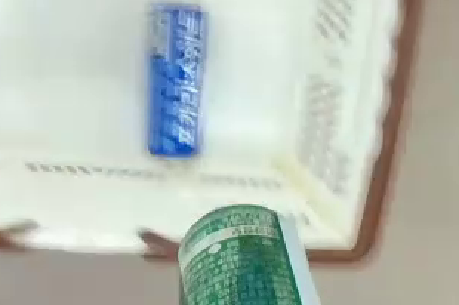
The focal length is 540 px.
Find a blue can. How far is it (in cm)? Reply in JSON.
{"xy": [176, 24], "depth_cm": 41.9}
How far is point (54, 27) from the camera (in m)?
0.447
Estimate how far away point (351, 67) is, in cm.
38.5
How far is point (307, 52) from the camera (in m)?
0.479
